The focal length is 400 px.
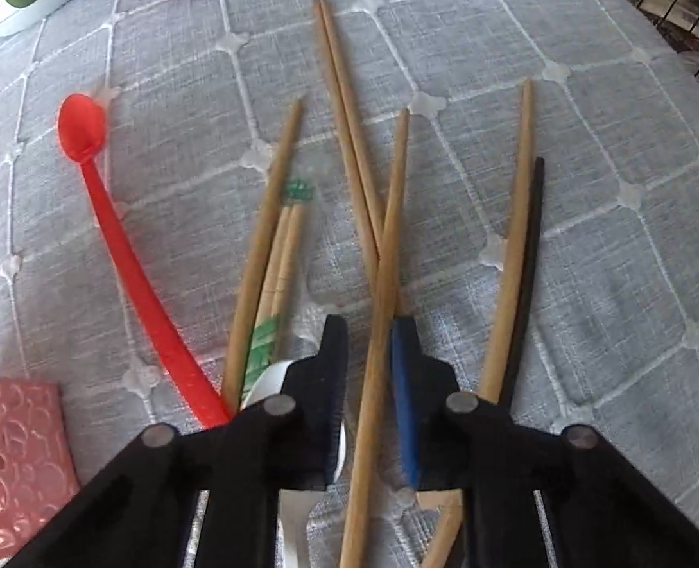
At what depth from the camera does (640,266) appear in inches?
5.15

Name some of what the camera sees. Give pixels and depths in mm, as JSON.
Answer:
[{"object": "white spoon", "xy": [297, 565], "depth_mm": 105}, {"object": "black chopstick", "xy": [532, 237], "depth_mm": 136}, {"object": "grey checked tablecloth", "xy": [610, 146], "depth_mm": 141}, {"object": "red spoon", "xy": [123, 246], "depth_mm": 133}]

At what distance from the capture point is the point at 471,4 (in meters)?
0.159

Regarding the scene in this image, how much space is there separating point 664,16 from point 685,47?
0.134 feet

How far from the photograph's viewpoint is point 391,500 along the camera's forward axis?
0.397 ft

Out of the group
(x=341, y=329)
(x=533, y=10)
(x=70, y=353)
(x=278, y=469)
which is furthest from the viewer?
(x=533, y=10)

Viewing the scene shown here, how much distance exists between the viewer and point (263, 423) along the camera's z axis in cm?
7.8

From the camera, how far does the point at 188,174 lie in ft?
0.485

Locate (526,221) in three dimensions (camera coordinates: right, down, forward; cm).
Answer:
(6.6, -2.2, 13.6)

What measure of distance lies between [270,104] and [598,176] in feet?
0.475

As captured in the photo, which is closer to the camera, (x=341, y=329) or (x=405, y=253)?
(x=341, y=329)

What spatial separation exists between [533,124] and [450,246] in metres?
0.067

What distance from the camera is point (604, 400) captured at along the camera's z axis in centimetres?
12.2

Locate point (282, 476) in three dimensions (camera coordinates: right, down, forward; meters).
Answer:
(-0.013, 0.038, 0.071)

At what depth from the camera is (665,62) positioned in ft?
0.484

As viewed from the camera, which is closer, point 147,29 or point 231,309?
point 231,309

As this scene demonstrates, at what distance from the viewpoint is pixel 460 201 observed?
0.141 m

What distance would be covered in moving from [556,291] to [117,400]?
173 mm
